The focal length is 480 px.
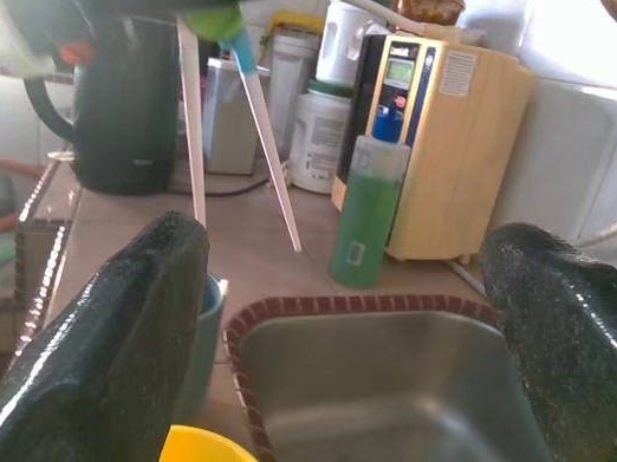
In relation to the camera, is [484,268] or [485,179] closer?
[484,268]

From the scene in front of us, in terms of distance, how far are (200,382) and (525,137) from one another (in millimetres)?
527

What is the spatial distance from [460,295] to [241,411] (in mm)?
338

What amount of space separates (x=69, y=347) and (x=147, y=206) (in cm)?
65.8

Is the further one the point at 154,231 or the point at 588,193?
the point at 588,193

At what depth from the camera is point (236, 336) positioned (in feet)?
1.453

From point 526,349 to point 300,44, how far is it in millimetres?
999

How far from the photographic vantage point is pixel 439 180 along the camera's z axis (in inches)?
22.92

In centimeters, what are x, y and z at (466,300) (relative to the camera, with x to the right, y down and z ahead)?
(19.4, 8.5, 58.4)

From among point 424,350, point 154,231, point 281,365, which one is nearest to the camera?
point 154,231

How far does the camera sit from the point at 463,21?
29.46 inches

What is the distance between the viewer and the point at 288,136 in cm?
106.8

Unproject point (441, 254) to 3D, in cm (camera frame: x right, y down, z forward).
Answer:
(17.7, 3.1, 63.2)

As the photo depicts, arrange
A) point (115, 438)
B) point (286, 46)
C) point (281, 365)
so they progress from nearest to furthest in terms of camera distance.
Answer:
point (115, 438), point (281, 365), point (286, 46)

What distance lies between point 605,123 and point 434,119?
0.628ft

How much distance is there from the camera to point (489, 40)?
697mm

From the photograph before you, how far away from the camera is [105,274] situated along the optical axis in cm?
7.1

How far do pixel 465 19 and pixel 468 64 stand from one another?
0.267 m

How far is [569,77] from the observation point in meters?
0.572

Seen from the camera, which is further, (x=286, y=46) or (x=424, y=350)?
(x=286, y=46)

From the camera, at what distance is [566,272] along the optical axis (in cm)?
7.2

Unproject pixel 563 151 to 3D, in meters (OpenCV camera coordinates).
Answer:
(0.314, -0.098, 0.574)

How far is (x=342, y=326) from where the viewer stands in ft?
1.738
